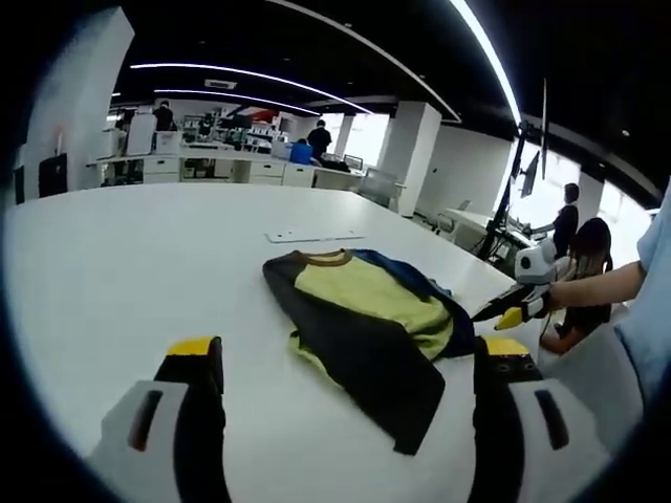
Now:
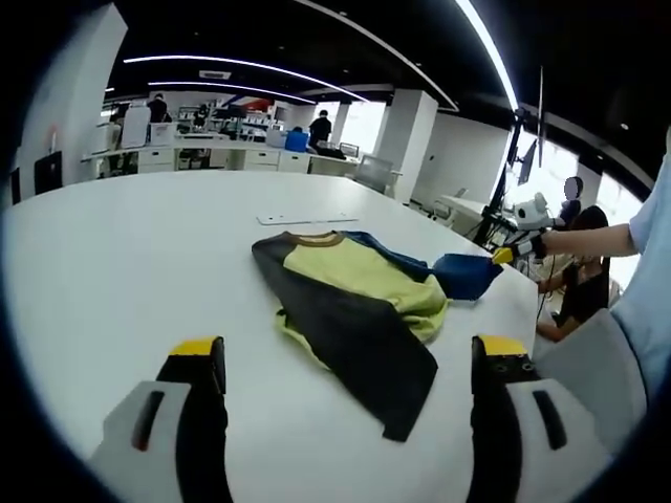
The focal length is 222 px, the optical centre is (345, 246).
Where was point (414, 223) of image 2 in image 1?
[420, 240]
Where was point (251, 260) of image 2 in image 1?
[262, 280]
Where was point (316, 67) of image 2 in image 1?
[320, 78]
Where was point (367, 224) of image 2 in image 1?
[374, 242]
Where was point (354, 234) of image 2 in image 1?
[362, 252]
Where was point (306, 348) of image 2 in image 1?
[321, 369]
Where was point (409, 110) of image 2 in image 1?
[412, 122]
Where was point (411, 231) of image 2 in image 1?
[417, 247]
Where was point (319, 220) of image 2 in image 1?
[327, 238]
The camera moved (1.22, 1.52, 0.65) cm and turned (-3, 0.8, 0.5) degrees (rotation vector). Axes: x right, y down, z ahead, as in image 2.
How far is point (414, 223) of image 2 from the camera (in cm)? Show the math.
Same point in image 1: (420, 240)
Lens distortion: small
Corrected for the turn = (420, 240) rotated by (3, -0.8, -0.5) degrees = (417, 228)
Parallax in y = 228 - 223 = 5 px, too small to triangulate
Estimated depth ≈ 77.2 cm
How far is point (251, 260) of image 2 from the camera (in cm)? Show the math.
Same point in image 1: (262, 280)
Lens distortion: too large to triangulate
Estimated depth ≈ 33.3 cm
